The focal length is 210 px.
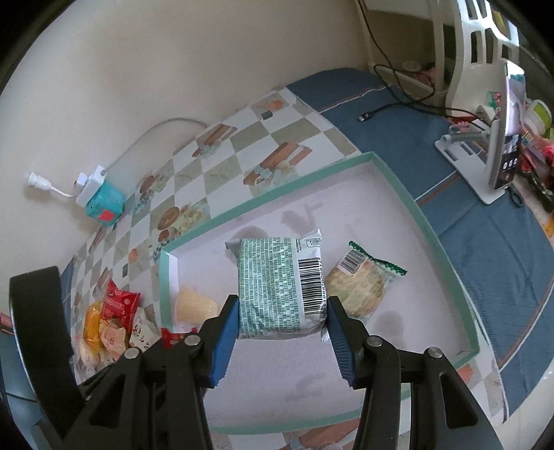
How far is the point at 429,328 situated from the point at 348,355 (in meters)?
0.132

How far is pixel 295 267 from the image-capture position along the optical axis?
11.8 cm

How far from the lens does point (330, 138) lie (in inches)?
10.68

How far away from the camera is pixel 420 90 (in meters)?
0.264

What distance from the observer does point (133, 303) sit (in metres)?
0.258

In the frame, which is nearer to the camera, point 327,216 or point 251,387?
point 251,387

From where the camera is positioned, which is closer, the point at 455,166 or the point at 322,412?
the point at 322,412

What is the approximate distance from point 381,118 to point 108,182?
23.58 inches

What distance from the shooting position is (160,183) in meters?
0.382

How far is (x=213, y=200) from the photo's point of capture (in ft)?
0.969

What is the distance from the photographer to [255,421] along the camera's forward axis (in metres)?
0.158

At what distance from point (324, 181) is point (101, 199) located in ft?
1.542

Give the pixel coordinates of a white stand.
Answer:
(470, 167)

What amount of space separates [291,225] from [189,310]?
0.142 m

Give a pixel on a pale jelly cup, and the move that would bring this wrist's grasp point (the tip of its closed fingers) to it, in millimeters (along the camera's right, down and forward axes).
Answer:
(194, 305), offset (-89, 26, 69)

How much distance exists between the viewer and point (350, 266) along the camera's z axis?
0.569 feet

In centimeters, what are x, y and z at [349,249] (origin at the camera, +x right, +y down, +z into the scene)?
(6.7, 0.5, 20.2)

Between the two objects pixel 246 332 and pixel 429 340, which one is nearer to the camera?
pixel 246 332

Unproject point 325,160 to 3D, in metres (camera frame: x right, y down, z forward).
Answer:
(0.058, -0.108, 0.258)
